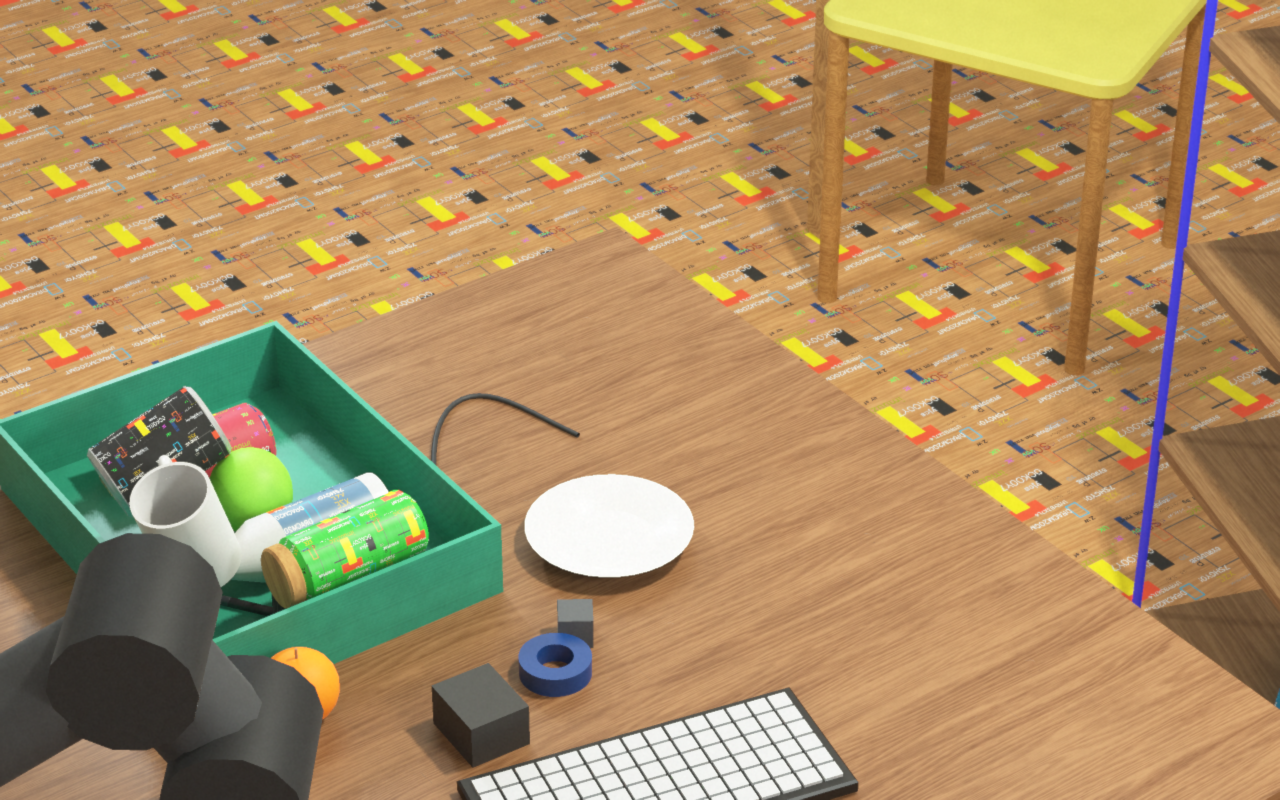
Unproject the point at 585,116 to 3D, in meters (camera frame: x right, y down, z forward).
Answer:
(-0.086, -0.450, 4.643)

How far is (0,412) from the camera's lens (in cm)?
396.6

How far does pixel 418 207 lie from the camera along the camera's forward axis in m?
4.411

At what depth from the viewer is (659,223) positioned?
14.352 ft

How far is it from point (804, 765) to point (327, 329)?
1.875 meters

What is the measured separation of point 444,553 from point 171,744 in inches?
18.40

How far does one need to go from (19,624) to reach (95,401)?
26.5cm

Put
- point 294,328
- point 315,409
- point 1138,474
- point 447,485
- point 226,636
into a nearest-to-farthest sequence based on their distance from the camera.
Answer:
point 226,636 < point 447,485 < point 315,409 < point 1138,474 < point 294,328

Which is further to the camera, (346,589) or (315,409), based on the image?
(315,409)

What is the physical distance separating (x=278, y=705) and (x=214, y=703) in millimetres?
64

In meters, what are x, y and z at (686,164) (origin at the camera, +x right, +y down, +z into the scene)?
(0.072, -0.364, 4.519)

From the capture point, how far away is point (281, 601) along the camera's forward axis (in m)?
2.518

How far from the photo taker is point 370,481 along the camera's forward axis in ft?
8.663

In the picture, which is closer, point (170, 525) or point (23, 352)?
point (170, 525)

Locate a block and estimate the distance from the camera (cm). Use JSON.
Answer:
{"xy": [576, 619], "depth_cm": 252.9}

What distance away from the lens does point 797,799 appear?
236.9 centimetres

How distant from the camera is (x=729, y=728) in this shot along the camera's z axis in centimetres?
243.4

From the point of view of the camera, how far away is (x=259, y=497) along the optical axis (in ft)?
8.615
